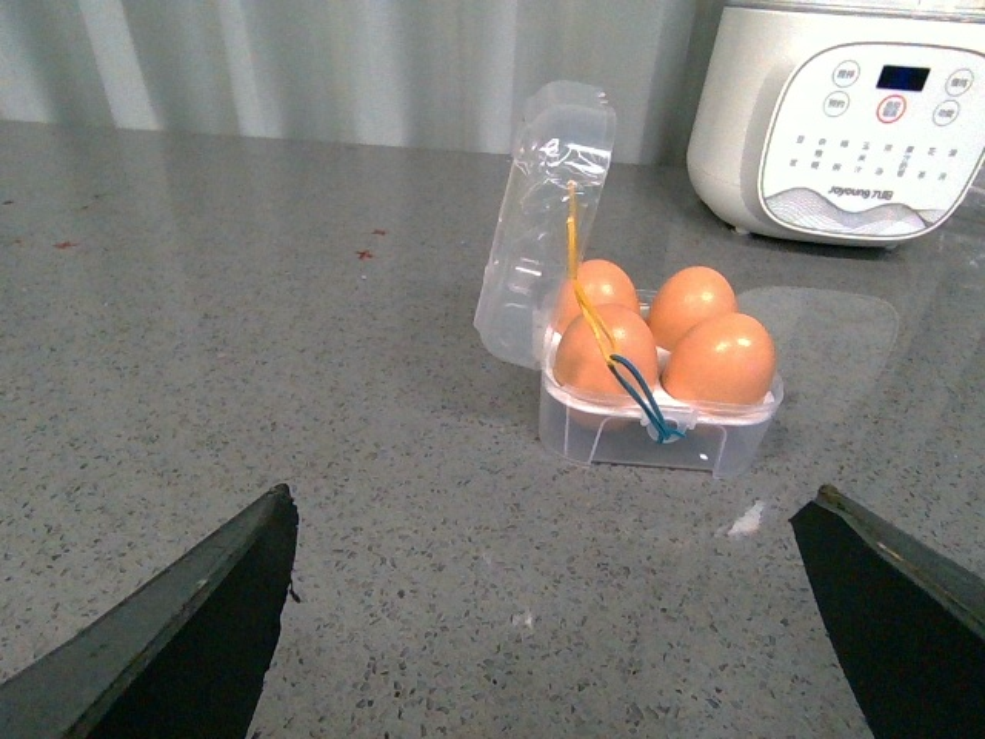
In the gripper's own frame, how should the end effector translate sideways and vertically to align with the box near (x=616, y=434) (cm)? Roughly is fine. Right: 4 cm and down: 7 cm
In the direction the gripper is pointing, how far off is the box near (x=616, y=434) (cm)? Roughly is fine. 13 cm
